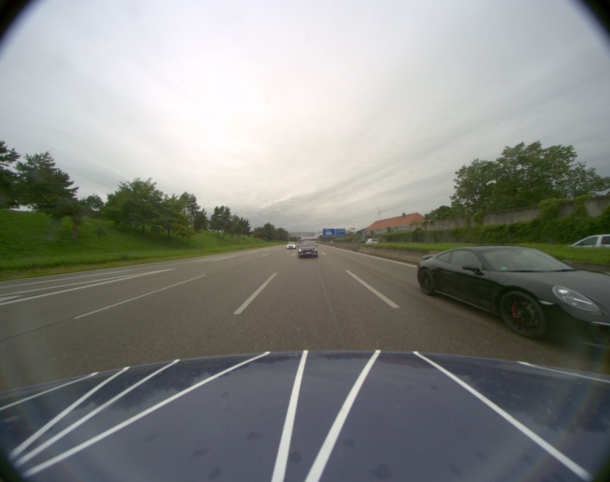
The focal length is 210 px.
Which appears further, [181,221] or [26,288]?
[181,221]

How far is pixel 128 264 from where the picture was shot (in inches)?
835

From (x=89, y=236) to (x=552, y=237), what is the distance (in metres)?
58.2

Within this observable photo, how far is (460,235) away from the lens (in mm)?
40425

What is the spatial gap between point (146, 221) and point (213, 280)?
32.8m

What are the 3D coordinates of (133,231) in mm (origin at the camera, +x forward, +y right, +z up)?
(36729, -29657, 1965)

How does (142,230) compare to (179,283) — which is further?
(142,230)

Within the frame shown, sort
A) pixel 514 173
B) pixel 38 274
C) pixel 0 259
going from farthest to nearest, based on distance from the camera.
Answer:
pixel 514 173 > pixel 0 259 > pixel 38 274

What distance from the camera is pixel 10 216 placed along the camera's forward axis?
23.9 metres

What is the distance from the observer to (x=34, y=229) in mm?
23728

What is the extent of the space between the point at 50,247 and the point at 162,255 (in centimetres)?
962

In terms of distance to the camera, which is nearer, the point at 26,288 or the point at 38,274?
the point at 26,288

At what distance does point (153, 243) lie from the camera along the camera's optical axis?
3562 centimetres

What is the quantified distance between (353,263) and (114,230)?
37.9m

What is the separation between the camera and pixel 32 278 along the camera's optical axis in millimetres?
13067

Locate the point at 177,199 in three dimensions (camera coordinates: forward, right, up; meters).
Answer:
(44.61, -26.79, 9.08)

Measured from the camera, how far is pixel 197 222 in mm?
47052

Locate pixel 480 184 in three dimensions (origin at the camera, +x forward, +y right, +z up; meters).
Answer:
(44.01, 35.92, 12.02)

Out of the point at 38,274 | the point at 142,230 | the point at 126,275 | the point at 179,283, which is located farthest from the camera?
the point at 142,230

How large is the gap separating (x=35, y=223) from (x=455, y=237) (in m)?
62.5

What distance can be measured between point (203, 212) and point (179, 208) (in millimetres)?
8525

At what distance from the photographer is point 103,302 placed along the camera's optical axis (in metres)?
6.50

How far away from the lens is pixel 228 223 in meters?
69.1
